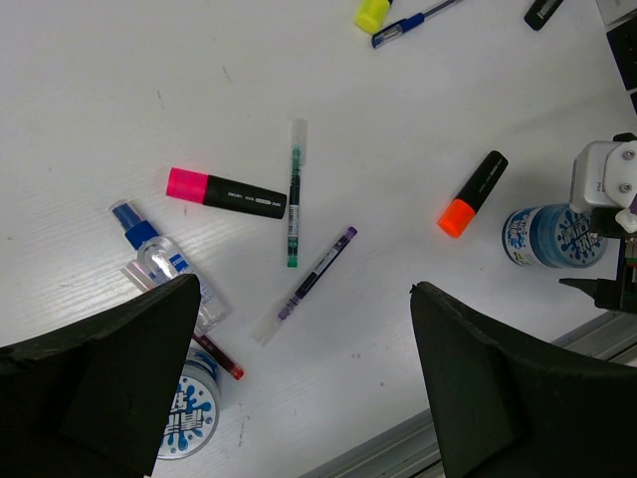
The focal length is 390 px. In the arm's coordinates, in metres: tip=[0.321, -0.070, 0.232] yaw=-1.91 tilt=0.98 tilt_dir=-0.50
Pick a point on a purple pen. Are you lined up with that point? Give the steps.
Purple pen: pixel (316, 276)
Spot straight below the gripper: (258, 277)
Error right in the picture ~ 0.053 m
Error up in the picture ~ 0.002 m
Picture right, in the arm's axes = (cos(yaw), sin(yaw)) = (cos(-1.91), sin(-1.91)) = (-0.333, -0.943)
Picture up, in the arm's axes = (-sin(yaw), cos(yaw)) = (0.943, -0.333)
Move = error right * picture right + error up * picture up = 0.053 * (-0.333, -0.943) + 0.002 * (0.943, -0.333) = (-0.016, -0.051) m
Goal = tip + move = (0.321, -0.070) + (-0.016, -0.051) = (0.305, -0.121) m
Distance to move = sqrt((-0.016)**2 + (-0.051)**2) = 0.053 m
Lined up (within 0.02 m)? 0.053 >= 0.02, so no
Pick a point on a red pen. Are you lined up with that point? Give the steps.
Red pen: pixel (219, 357)
Spot straight below the gripper: (258, 277)
Error right in the picture ~ -0.033 m
Error up in the picture ~ -0.071 m
Picture right, in the arm's axes = (cos(yaw), sin(yaw)) = (cos(-1.91), sin(-1.91)) = (-0.333, -0.943)
Picture up, in the arm's axes = (-sin(yaw), cos(yaw)) = (0.943, -0.333)
Move = error right * picture right + error up * picture up = -0.033 * (-0.333, -0.943) + (-0.071) * (0.943, -0.333) = (-0.056, 0.055) m
Goal = tip + move = (0.321, -0.070) + (-0.056, 0.055) = (0.265, -0.015) m
Distance to move = sqrt((-0.056)**2 + 0.055**2) = 0.078 m
Lined up (within 0.02 m)? 0.078 >= 0.02, so no
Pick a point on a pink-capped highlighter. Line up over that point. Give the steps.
Pink-capped highlighter: pixel (227, 192)
Spot straight below the gripper: (258, 277)
Error right in the picture ~ -0.029 m
Error up in the picture ~ 0.074 m
Picture right, in the arm's axes = (cos(yaw), sin(yaw)) = (cos(-1.91), sin(-1.91)) = (-0.333, -0.943)
Picture up, in the arm's axes = (-sin(yaw), cos(yaw)) = (0.943, -0.333)
Move = error right * picture right + error up * picture up = -0.029 * (-0.333, -0.943) + 0.074 * (0.943, -0.333) = (0.079, 0.003) m
Goal = tip + move = (0.321, -0.070) + (0.079, 0.003) = (0.400, -0.067) m
Distance to move = sqrt(0.079**2 + 0.003**2) = 0.079 m
Already lined up (within 0.02 m)? 0.079 >= 0.02, so no
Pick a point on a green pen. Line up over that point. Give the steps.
Green pen: pixel (293, 194)
Spot straight below the gripper: (258, 277)
Error right in the picture ~ 0.031 m
Error up in the picture ~ 0.078 m
Picture right, in the arm's axes = (cos(yaw), sin(yaw)) = (cos(-1.91), sin(-1.91)) = (-0.333, -0.943)
Picture up, in the arm's axes = (-sin(yaw), cos(yaw)) = (0.943, -0.333)
Move = error right * picture right + error up * picture up = 0.031 * (-0.333, -0.943) + 0.078 * (0.943, -0.333) = (0.063, -0.055) m
Goal = tip + move = (0.321, -0.070) + (0.063, -0.055) = (0.384, -0.125) m
Distance to move = sqrt(0.063**2 + (-0.055)**2) = 0.084 m
Already lined up (within 0.02 m)? 0.084 >= 0.02, so no
